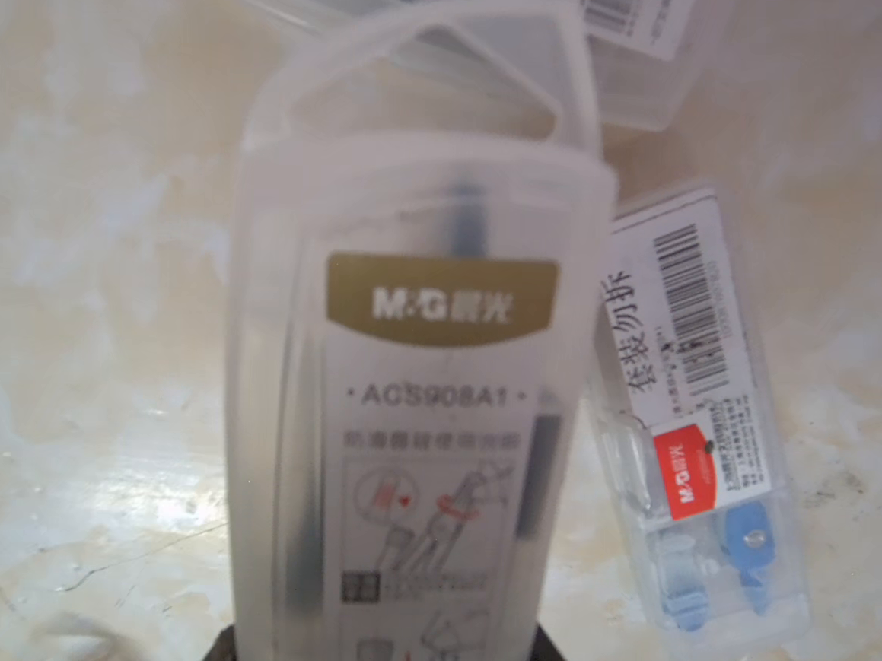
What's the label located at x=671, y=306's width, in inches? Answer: Approximately 1.2 inches
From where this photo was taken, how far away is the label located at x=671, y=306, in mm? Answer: Approximately 127 millimeters
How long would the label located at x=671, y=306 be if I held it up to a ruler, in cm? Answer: Approximately 7.6 centimeters
